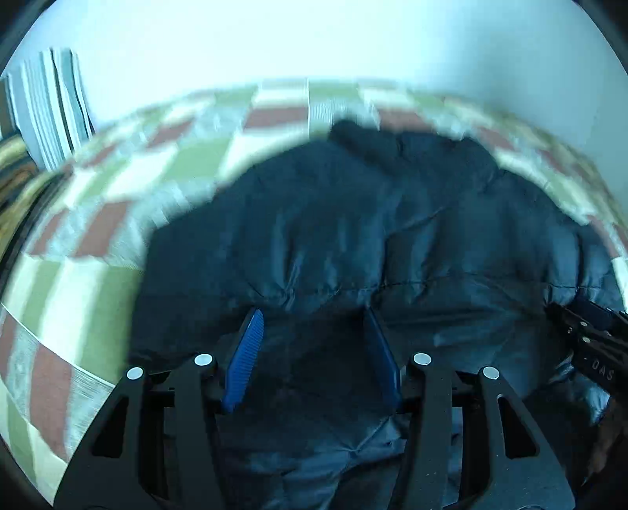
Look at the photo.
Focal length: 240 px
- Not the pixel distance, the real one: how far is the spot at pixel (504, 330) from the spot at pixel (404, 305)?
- 7 cm
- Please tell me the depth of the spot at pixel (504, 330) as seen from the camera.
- 11 cm
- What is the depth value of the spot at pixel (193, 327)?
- 12 cm
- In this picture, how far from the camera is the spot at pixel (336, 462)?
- 8 cm
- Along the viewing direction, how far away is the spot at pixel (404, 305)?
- 13 cm
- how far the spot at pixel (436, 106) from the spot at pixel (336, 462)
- 52 cm
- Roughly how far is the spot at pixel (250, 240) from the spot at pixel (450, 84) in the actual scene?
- 65 cm
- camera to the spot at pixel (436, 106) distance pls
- 35 cm
